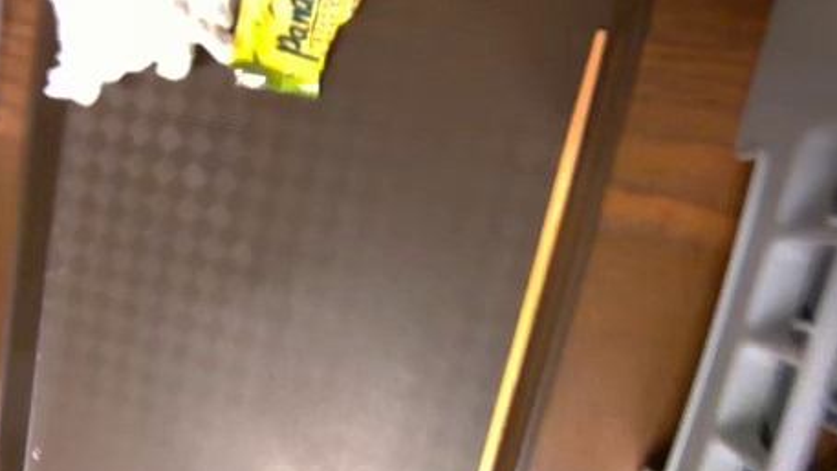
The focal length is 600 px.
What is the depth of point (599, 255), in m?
0.29
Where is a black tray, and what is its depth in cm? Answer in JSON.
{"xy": [277, 246], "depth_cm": 31.6}
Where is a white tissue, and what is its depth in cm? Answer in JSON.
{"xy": [125, 33], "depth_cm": 29.0}
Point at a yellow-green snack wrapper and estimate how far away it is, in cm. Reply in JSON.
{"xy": [271, 48], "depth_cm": 29.0}
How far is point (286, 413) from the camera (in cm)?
32.8
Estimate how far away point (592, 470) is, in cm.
29.9
